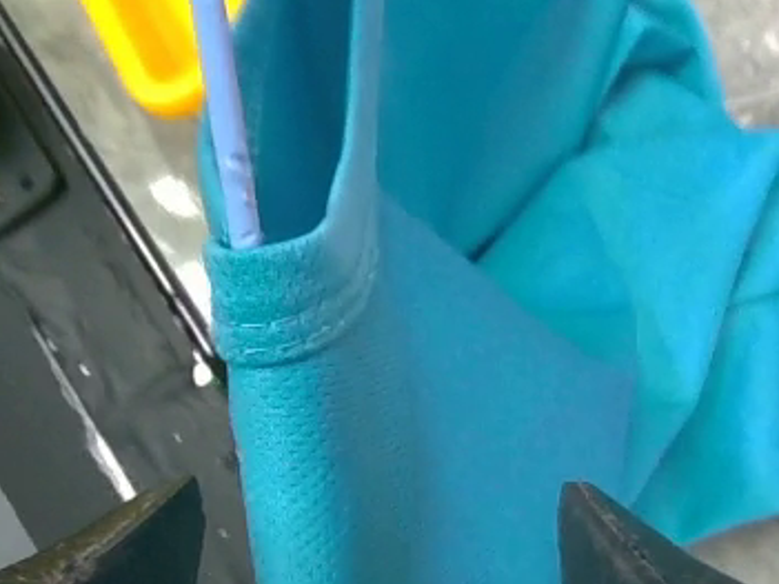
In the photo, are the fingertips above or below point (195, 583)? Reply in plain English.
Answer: In the photo, the fingertips are above point (195, 583).
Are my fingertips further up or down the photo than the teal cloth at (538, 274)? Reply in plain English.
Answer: In the photo, the fingertips appear further down.
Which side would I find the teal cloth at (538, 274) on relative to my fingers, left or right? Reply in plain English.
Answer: I'd say right.
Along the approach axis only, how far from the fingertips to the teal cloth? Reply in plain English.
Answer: 181 millimetres ahead.
